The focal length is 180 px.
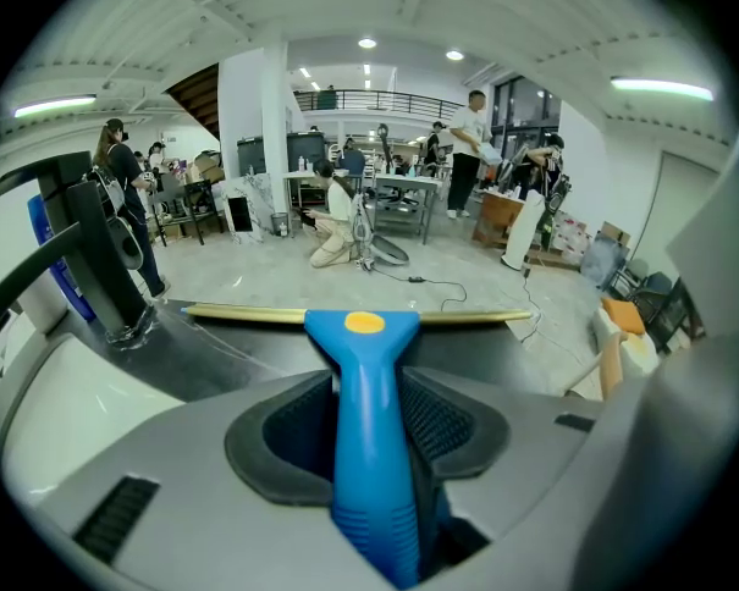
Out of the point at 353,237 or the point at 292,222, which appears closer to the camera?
the point at 353,237

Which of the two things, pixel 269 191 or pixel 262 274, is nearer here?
pixel 262 274

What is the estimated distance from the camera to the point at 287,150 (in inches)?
74.46

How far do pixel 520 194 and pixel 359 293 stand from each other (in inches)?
116.91

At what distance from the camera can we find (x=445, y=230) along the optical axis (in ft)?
8.552

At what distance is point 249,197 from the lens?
1651mm

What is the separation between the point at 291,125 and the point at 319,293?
4.179 metres

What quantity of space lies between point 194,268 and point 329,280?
1.576 m

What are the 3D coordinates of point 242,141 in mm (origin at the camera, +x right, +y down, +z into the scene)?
(-1722, -2072, 1694)

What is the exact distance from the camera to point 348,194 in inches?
55.39

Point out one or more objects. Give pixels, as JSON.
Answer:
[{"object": "handle", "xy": [370, 441]}]

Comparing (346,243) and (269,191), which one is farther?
(269,191)

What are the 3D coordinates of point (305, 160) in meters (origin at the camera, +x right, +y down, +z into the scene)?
(-0.810, -1.718, 1.934)

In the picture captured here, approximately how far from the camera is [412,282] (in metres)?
1.575

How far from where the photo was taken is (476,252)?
7.169 feet

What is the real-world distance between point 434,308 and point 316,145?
241.8 centimetres

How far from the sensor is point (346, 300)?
1352 mm

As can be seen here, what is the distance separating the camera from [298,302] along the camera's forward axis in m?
1.305
